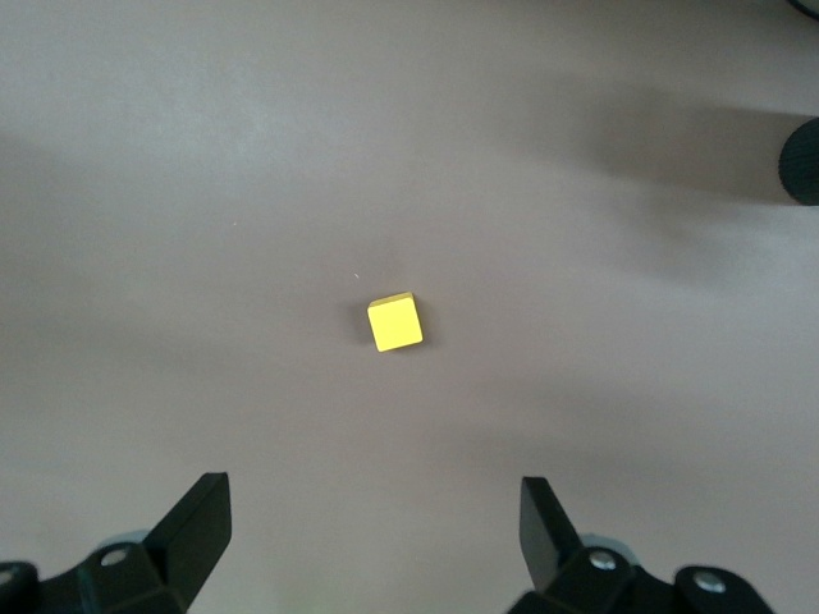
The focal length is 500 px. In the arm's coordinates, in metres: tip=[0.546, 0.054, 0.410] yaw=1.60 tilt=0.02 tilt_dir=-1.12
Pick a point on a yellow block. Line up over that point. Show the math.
Yellow block: at (394, 324)
Spot straight below the gripper: (406, 322)
Error right in the image ≈ -0.012 m
Error up in the image ≈ -0.002 m
Image right, in the arm's axes = (cos(yaw), sin(yaw)) = (cos(1.60), sin(1.60)) = (-0.029, 1.000)
Image up, in the arm's axes = (-sin(yaw), cos(yaw)) = (-1.000, -0.029)
Move = error right · image right + error up · image up = -0.012 · (-0.029, 1.000) + (-0.002) · (-1.000, -0.029) = (0.002, -0.012) m
New position = tip + move = (0.546, 0.054) + (0.002, -0.012) = (0.548, 0.042) m
Length of the move = √(0.002² + (-0.012)²) = 0.012 m
Lined up to begin with (within 0.02 m)? 0.012 < 0.02, so yes
